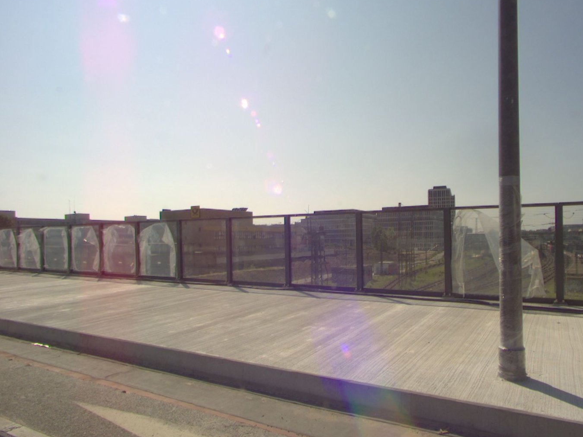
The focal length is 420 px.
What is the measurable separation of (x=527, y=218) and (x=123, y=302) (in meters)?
8.08

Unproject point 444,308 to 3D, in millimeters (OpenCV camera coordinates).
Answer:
(2792, 1573, 7562)

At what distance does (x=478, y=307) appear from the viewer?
758cm

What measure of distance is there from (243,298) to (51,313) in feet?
12.2

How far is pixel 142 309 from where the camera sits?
8.27 meters

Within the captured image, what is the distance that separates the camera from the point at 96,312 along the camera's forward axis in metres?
8.12

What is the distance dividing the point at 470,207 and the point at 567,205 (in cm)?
166

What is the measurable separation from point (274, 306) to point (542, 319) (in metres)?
4.60

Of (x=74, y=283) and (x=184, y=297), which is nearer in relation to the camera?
(x=184, y=297)

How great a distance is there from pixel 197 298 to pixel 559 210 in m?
7.50

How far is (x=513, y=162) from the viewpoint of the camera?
403 cm

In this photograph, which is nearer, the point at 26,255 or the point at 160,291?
the point at 160,291

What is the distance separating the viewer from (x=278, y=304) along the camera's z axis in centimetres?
846

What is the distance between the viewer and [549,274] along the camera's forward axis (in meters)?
7.73

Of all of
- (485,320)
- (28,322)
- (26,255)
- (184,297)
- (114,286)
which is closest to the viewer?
(485,320)

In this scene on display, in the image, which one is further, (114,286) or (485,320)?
(114,286)

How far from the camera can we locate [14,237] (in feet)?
62.2

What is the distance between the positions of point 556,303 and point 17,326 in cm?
968

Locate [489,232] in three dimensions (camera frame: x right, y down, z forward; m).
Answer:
(3.95, 0.27, 8.33)

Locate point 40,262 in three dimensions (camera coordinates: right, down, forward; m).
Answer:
(-10.27, 1.75, 17.65)

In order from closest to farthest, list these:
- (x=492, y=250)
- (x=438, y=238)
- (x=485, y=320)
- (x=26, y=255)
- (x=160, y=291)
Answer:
(x=485, y=320), (x=492, y=250), (x=438, y=238), (x=160, y=291), (x=26, y=255)

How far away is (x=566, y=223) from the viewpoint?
761 cm

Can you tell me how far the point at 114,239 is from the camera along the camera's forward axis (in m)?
15.0
